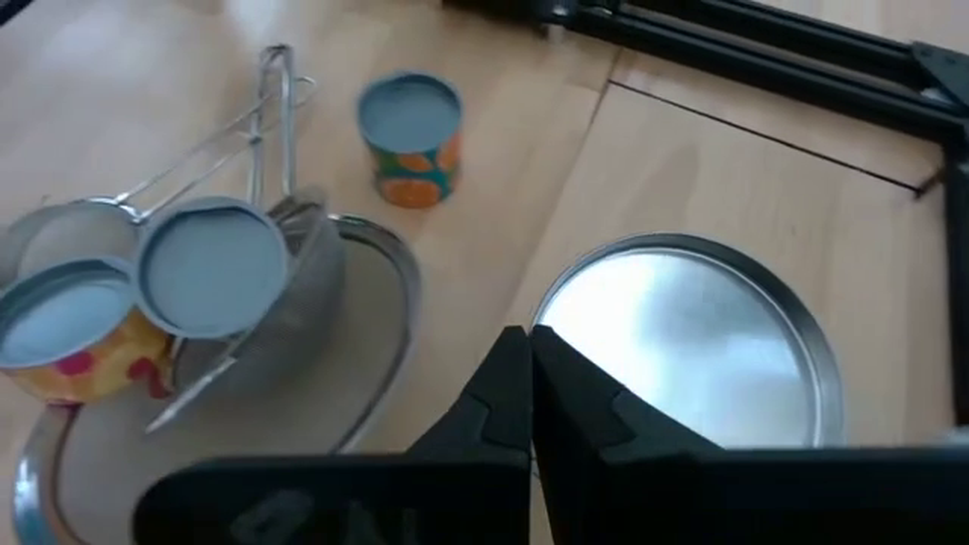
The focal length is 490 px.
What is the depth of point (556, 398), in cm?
7.7
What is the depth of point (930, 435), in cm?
26.6
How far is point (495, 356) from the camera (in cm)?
8.8
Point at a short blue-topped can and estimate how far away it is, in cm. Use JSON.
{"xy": [409, 106], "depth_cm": 29.1}
